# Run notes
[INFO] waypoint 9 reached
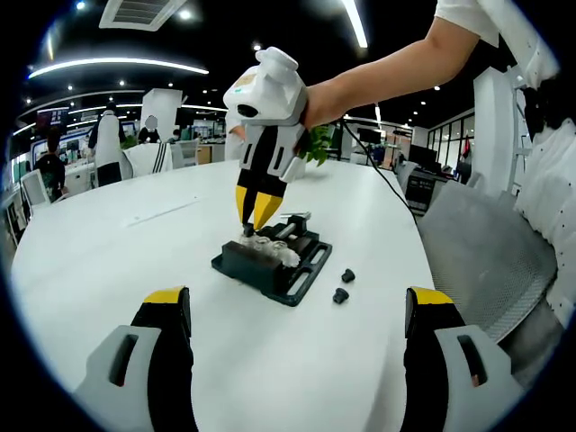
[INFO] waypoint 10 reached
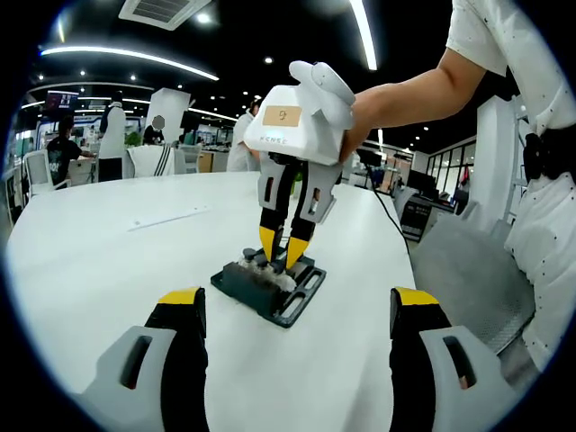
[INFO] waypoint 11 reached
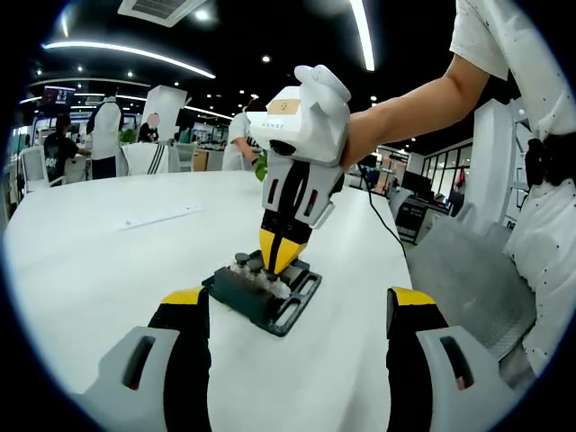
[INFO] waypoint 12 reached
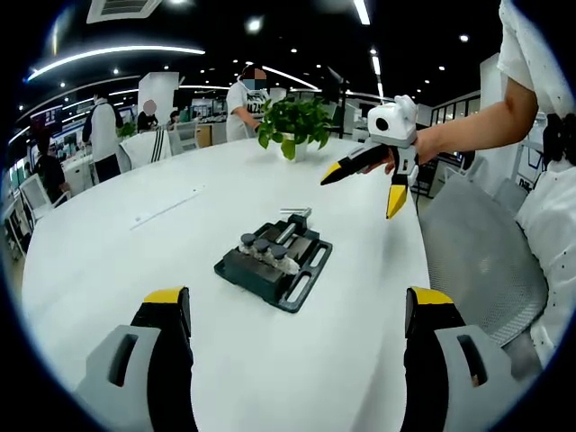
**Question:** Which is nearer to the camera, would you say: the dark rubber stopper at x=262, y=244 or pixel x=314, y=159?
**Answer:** The dark rubber stopper at x=262, y=244 is nearer.

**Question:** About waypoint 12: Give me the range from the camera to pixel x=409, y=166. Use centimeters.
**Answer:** 24.3 cm or so.

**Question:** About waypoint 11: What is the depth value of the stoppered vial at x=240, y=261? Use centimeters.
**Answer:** Roughly 22.1 cm.

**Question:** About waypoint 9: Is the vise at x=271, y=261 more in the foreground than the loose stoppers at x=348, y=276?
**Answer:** Yes

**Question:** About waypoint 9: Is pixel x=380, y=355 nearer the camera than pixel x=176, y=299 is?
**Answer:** No

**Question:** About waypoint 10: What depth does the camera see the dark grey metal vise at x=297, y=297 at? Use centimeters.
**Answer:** I'd estimate 26.5 cm.

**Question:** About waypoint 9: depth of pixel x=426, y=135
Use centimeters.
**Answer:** Pixel x=426, y=135 sits about 484.8 cm away.

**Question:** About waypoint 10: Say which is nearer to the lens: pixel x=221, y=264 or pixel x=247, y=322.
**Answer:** pixel x=247, y=322

